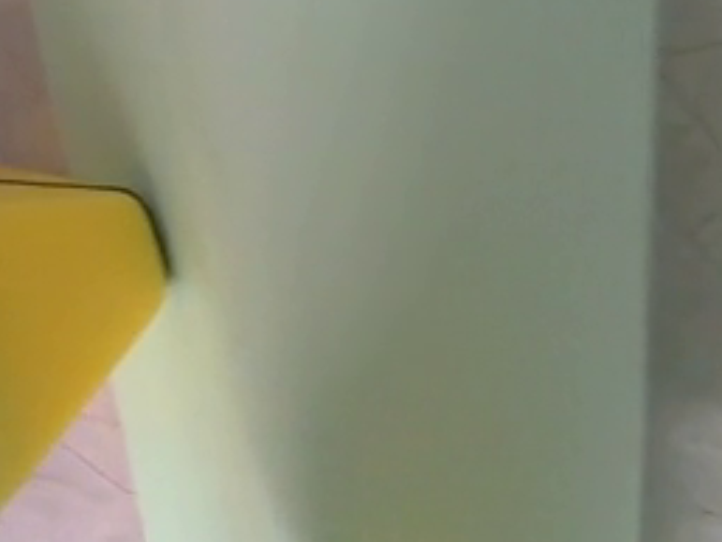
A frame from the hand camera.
please estimate depth for the spot at pixel (x=43, y=490)
A rough figure will do.
I'd estimate 19 centimetres.

the spot at pixel (x=46, y=360) further than 16 centimetres from cam
No

I'm wondering how far the spot at pixel (x=293, y=380) is from the spot at pixel (x=49, y=439). A rough figure will do.
My estimate is 3 centimetres.

Distance from the spot at pixel (x=46, y=360) to the spot at pixel (x=43, y=490)? A rough figure will do.
Roughly 8 centimetres.

Judge whether the spot at pixel (x=254, y=82) lies more than 30 centimetres away from the camera.
No

Roughly how far is the spot at pixel (x=80, y=391) from the spot at pixel (x=254, y=82) in the actual scene? A rough figure will do.
Somewhere around 4 centimetres.

Are the camera and the spot at pixel (x=49, y=439) separated by more than 20 centimetres?
No

